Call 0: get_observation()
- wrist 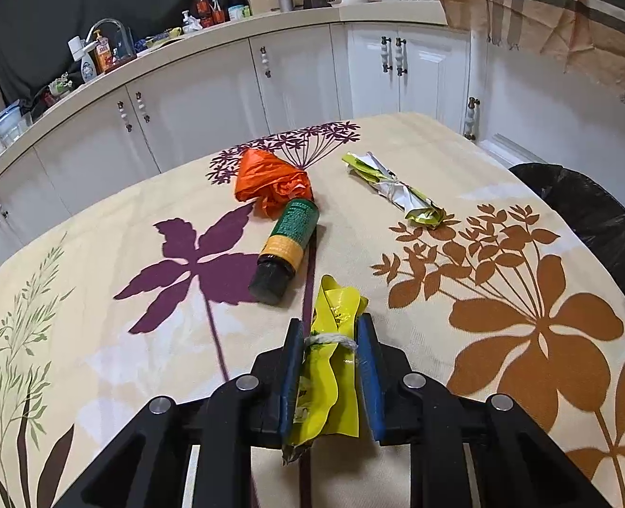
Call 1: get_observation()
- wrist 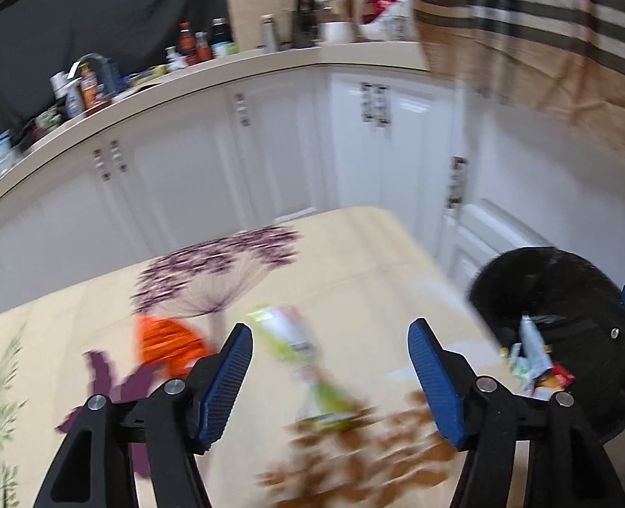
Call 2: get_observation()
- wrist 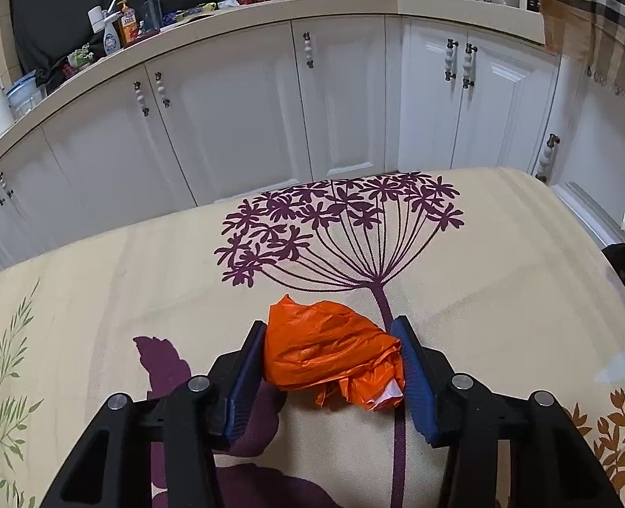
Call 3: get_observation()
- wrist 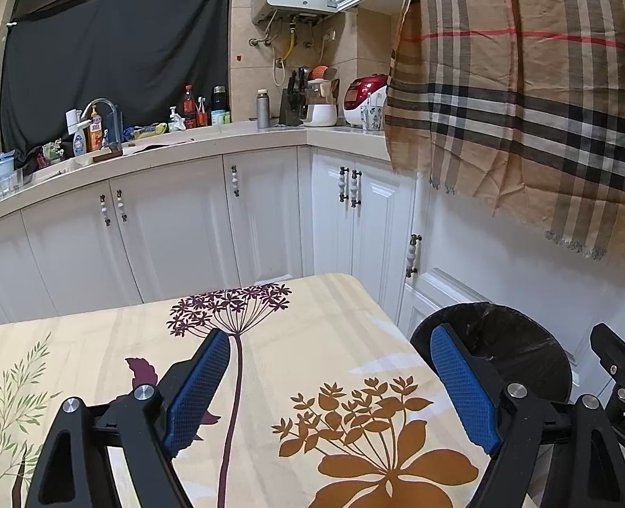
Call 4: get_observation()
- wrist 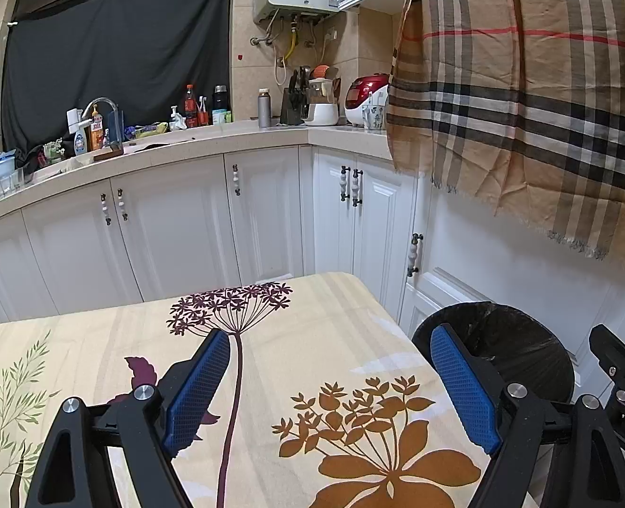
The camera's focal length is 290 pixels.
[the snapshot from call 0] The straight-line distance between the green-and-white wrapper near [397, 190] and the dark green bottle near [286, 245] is 9 centimeters.
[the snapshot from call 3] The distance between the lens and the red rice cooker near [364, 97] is 97 centimeters.
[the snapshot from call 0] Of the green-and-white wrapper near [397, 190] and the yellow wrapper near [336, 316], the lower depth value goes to the yellow wrapper.
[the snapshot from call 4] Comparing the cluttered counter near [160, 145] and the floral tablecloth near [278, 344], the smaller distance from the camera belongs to the floral tablecloth.
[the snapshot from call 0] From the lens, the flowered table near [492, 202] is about 18 centimeters away.
